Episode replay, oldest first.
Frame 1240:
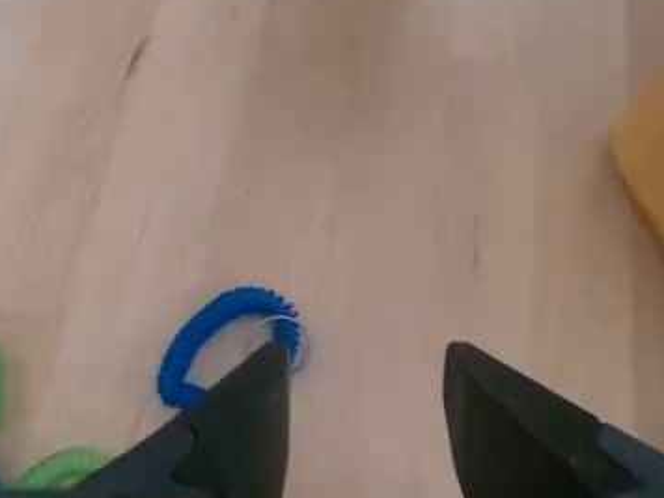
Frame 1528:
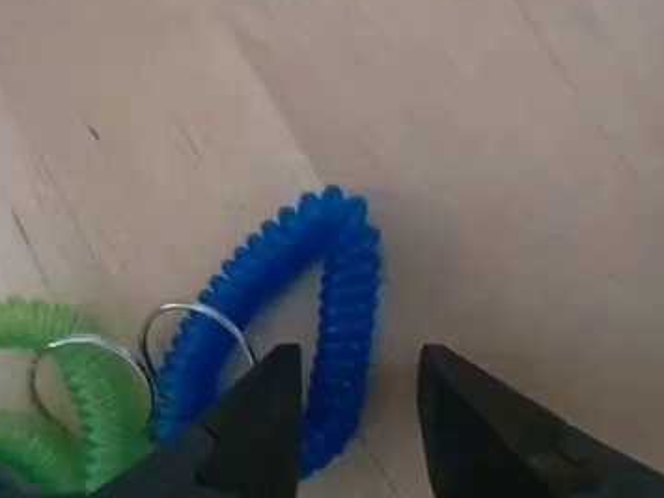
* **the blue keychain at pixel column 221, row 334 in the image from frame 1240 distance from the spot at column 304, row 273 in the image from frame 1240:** 43 millimetres
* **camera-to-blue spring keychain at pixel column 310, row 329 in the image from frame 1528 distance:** 114 millimetres
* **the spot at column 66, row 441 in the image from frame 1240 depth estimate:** 213 millimetres
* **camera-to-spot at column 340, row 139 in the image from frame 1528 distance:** 117 millimetres
